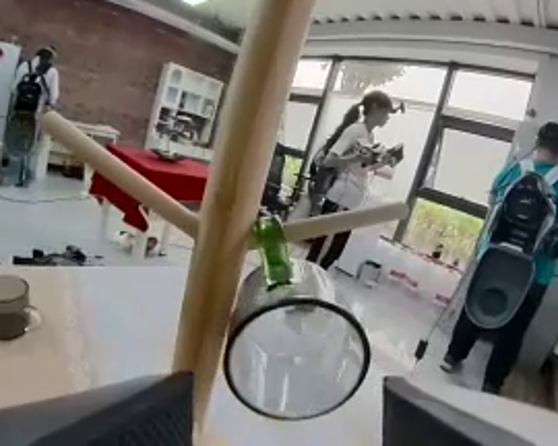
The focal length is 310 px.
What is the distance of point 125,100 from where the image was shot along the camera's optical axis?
4153 millimetres

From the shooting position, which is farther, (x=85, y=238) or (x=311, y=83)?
(x=311, y=83)

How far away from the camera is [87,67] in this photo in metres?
3.688

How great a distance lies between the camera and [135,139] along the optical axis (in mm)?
4426

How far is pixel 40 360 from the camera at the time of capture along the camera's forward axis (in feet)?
0.843

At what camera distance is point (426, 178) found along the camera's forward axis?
3214mm

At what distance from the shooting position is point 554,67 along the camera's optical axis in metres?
2.057

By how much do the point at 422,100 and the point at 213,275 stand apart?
3817 millimetres

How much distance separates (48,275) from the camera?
40.0cm

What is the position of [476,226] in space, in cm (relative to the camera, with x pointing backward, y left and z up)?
(-280.3, -197.4, -2.2)

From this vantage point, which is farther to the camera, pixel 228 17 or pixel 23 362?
pixel 228 17

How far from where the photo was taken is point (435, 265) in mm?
2752

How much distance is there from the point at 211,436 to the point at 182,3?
531.7 cm

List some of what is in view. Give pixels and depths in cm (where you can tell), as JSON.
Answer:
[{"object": "mug tree", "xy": [251, 120], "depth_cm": 10.0}, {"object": "glass cup", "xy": [296, 354]}]

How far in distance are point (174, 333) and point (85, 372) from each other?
0.123 meters

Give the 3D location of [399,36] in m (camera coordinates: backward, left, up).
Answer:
(-3.086, -1.341, 2.117)

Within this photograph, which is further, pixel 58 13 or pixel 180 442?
pixel 58 13

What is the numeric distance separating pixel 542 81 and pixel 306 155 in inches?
114.97
